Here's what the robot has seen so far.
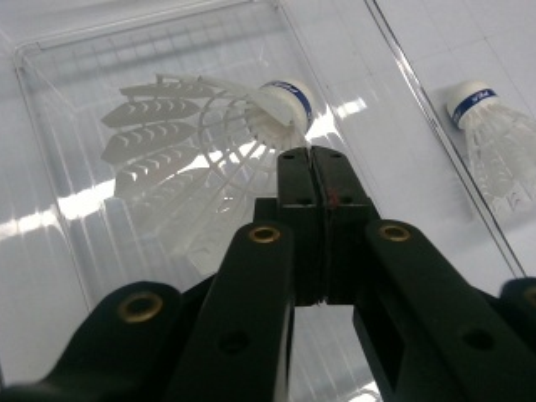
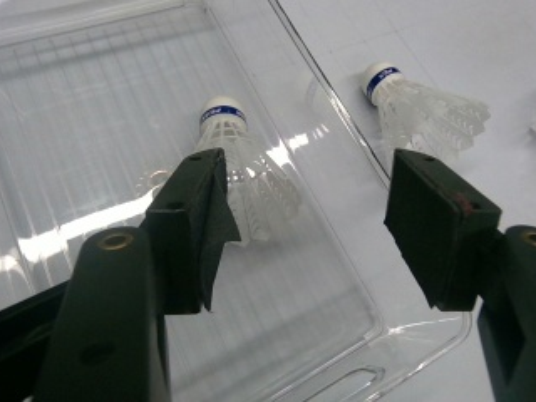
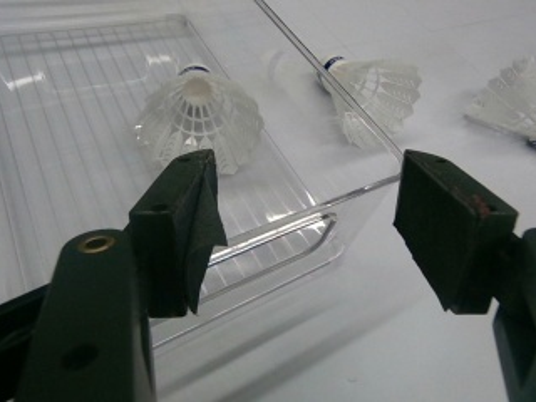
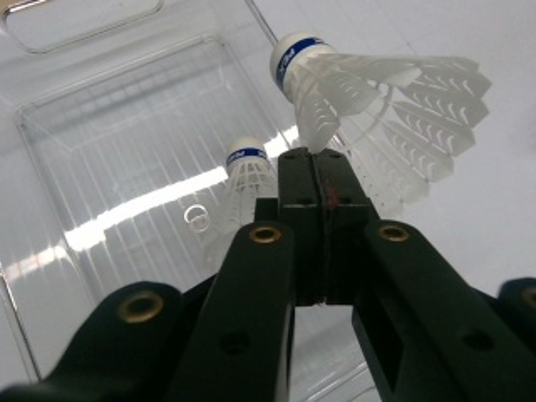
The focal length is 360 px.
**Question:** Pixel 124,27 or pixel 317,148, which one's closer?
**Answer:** pixel 317,148

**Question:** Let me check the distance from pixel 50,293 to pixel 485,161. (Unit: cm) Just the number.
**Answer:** 29.6

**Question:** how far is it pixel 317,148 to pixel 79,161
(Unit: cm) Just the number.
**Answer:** 18.3

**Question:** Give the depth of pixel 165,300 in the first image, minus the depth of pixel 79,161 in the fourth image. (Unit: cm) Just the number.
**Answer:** -18.2

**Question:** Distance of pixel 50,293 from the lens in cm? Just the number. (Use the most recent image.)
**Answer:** 22.0

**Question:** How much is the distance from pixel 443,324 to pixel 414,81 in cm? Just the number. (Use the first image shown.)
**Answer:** 20.5

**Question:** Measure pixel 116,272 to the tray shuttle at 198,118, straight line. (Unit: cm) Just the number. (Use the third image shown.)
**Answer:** 18.3

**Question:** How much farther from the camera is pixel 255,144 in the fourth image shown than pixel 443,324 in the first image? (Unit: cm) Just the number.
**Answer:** 16.6

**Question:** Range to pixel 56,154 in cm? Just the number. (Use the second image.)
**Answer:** 20.8

